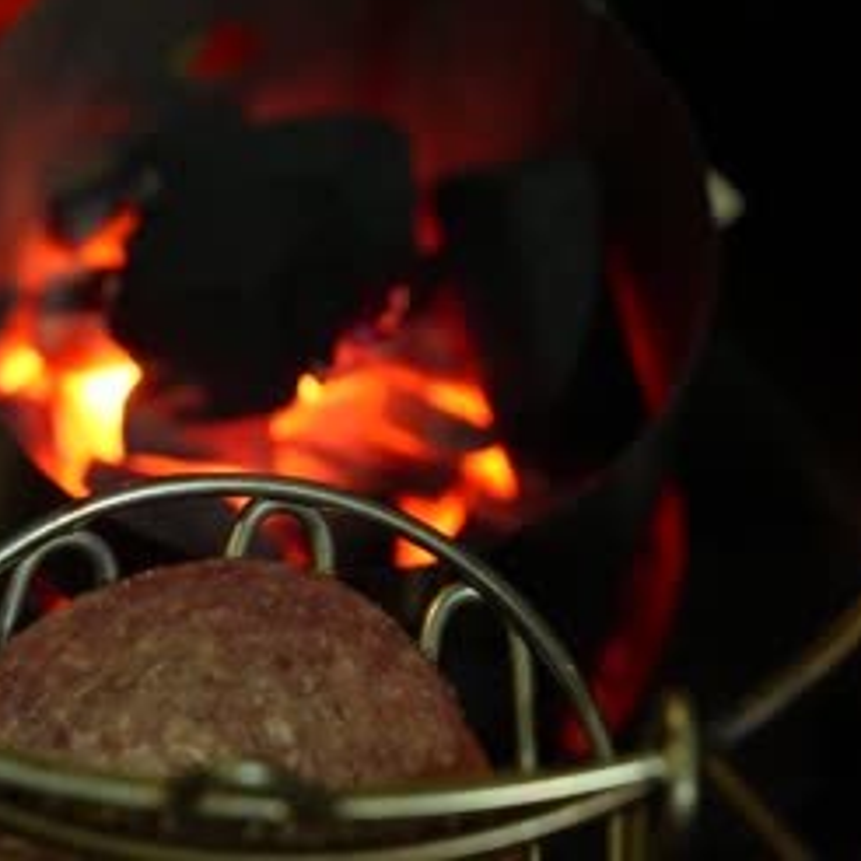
- Between pixel (726,141) and pixel (75,729), which is further from where the shot was taken?
(a) pixel (726,141) (b) pixel (75,729)
- a
- In this photo, does the burning charcoal at (264,250) lie less than 1000 mm from the point the shot was taken from?
(a) Yes (b) No
- a
- the depth at pixel (414,344)?
(a) 544 mm (b) 946 mm
- a
- I'd like the distance from the camera to pixel (239,439).
(a) 282 mm (b) 1003 mm (c) 1890 mm (d) 532 mm
- d
